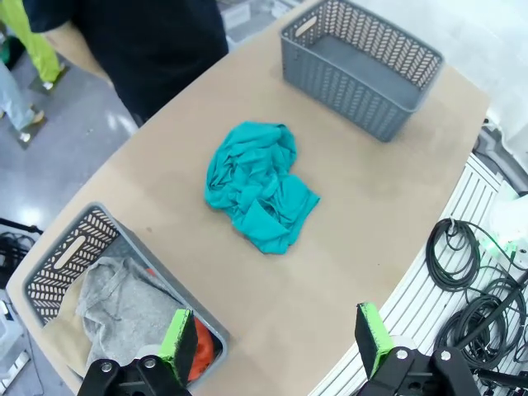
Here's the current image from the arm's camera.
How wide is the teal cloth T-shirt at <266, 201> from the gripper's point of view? Maybe 20.0 cm.
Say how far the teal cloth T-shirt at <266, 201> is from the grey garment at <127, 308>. roughly 27.5 cm
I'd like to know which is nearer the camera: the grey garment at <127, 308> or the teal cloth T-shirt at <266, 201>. The grey garment.
